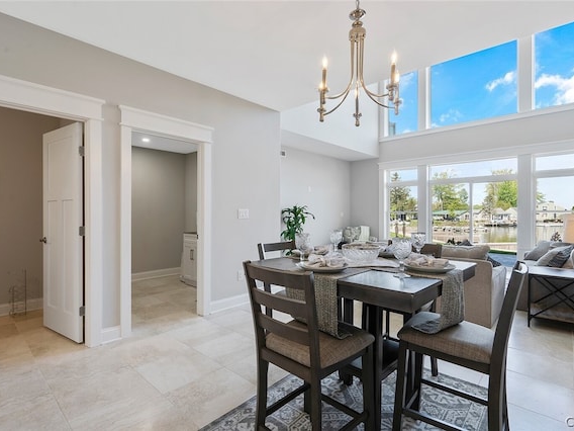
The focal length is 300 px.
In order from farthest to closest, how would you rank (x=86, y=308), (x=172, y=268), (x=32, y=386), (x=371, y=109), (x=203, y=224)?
(x=371, y=109), (x=172, y=268), (x=203, y=224), (x=86, y=308), (x=32, y=386)

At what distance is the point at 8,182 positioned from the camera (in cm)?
356

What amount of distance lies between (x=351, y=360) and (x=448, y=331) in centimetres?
53

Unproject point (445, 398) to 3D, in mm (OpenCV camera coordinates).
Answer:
(1032, 1192, 1967)

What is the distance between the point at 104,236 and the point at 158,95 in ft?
5.04

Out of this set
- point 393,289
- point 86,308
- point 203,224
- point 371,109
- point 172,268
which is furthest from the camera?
point 371,109

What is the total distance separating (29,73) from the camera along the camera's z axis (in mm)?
2348

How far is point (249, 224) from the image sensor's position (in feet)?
13.2

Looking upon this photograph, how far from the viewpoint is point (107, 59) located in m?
2.76

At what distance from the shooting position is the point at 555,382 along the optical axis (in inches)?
84.1

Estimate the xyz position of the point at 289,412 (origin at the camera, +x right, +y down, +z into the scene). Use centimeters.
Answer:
(1, 120, 183)

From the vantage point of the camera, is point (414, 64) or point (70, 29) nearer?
point (70, 29)

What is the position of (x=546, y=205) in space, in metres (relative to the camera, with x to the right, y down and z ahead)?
(4.82, -0.18, 5.63)

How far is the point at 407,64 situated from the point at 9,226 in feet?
16.2

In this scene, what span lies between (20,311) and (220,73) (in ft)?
12.1

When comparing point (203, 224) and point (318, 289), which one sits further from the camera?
point (203, 224)

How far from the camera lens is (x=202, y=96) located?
11.4 ft

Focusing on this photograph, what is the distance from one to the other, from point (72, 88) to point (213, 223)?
1.87 m

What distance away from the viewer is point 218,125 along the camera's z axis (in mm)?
3657

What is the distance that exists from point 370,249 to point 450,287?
54 centimetres

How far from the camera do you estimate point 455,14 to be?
227cm

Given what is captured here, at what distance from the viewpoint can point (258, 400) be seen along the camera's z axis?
1563 mm
